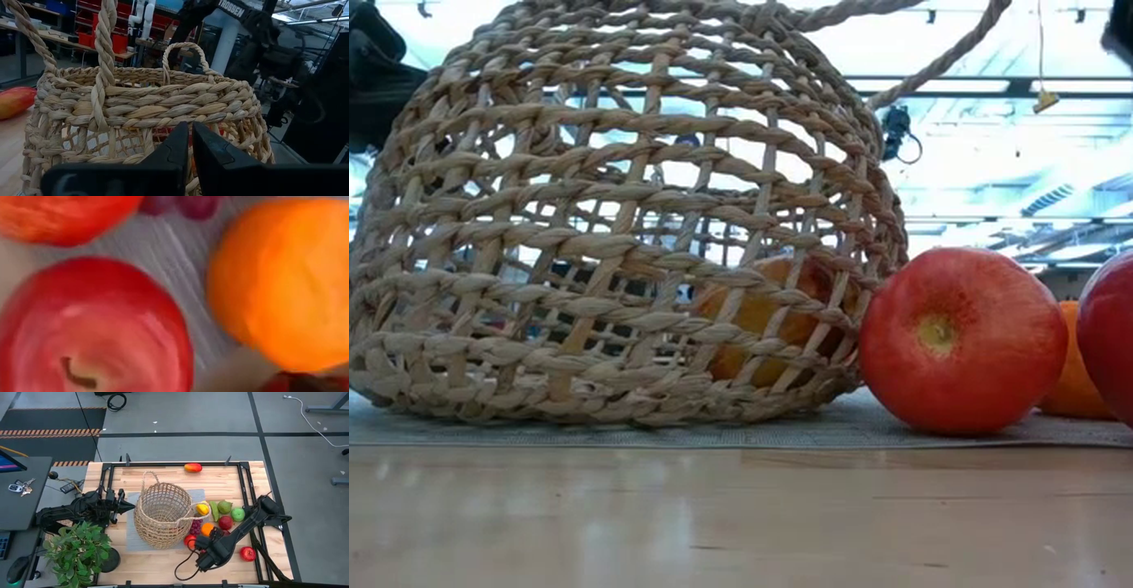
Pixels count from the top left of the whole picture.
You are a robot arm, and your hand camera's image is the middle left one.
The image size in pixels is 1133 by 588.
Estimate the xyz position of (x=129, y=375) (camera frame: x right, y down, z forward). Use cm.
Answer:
(-1.5, 2.6, 13.7)

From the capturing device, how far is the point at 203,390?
222 millimetres

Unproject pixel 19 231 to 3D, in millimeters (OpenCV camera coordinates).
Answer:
(-51, -21, 136)

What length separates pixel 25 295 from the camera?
0.446ft

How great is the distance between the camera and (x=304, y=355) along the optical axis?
180mm

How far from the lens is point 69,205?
13.0 centimetres

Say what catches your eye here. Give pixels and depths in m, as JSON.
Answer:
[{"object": "red apple", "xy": [88, 362], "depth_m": 0.133}]

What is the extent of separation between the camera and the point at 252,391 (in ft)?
0.757

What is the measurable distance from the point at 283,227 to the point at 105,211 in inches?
2.89

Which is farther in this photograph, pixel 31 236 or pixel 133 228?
pixel 133 228

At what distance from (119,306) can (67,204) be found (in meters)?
0.035

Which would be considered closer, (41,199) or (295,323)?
(41,199)

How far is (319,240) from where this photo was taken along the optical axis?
0.173m

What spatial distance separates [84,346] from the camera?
13.2cm

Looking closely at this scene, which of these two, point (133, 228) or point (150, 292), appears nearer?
point (150, 292)

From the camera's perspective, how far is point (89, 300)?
13.3 cm

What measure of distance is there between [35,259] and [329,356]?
0.130 m

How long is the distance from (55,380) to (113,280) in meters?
0.037
